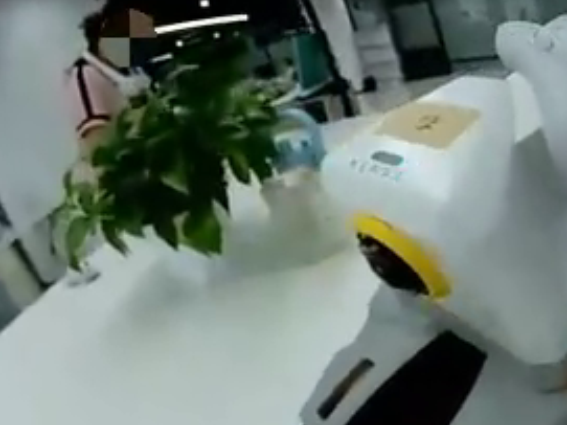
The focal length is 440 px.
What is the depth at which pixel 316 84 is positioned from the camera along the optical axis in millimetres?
1879

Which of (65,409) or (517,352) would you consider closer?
(517,352)

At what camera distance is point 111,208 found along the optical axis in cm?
63.1

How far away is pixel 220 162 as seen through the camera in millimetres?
643

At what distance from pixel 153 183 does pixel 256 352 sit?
0.285 meters

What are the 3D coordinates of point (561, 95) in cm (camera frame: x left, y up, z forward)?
(-5.6, 2.7, 7.6)

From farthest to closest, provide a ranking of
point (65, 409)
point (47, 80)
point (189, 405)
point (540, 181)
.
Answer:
point (47, 80) > point (65, 409) > point (189, 405) > point (540, 181)

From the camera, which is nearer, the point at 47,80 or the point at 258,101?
the point at 258,101

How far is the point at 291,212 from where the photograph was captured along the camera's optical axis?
0.647 meters

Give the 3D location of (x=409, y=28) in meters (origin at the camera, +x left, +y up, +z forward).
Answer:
(-1.595, 2.460, 5.252)

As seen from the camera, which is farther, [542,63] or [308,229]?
[308,229]

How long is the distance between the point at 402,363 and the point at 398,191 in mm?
71

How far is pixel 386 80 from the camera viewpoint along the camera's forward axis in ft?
18.292

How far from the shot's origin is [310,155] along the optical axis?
0.735 meters

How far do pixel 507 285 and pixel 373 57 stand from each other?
19.466ft

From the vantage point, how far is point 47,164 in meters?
2.870

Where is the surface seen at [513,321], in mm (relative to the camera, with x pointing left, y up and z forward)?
(-48, -20, 80)

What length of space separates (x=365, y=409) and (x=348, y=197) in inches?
2.93

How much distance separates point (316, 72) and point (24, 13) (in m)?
2.216

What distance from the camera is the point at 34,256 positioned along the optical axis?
9.613 feet

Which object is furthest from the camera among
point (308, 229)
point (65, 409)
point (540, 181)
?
point (308, 229)

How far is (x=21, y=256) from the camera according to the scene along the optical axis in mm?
3034

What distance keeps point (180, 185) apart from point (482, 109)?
0.489m
